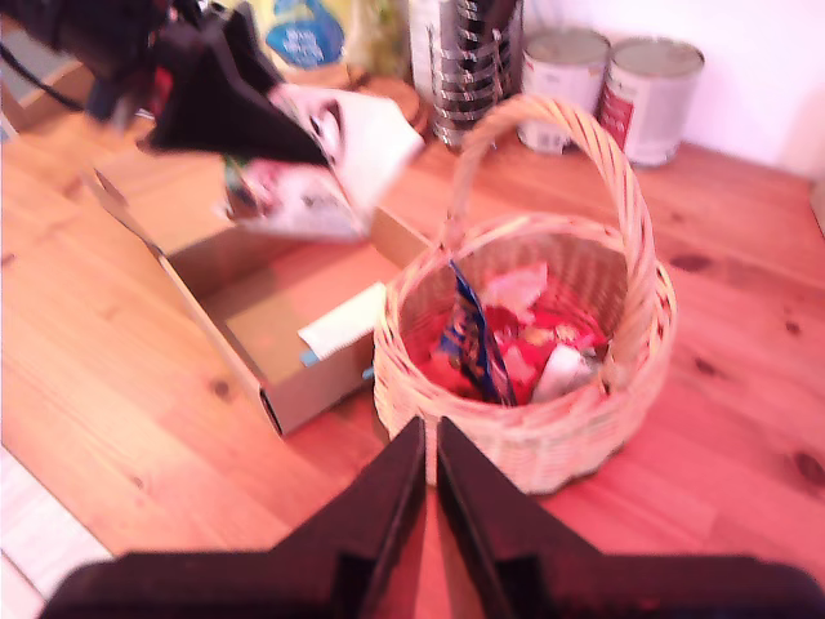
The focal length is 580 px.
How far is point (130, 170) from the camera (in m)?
0.730
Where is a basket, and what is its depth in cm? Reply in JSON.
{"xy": [554, 441], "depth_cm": 33.3}
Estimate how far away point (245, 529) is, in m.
0.419
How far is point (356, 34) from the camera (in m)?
0.778
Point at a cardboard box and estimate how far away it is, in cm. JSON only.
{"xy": [250, 286], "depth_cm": 59.3}
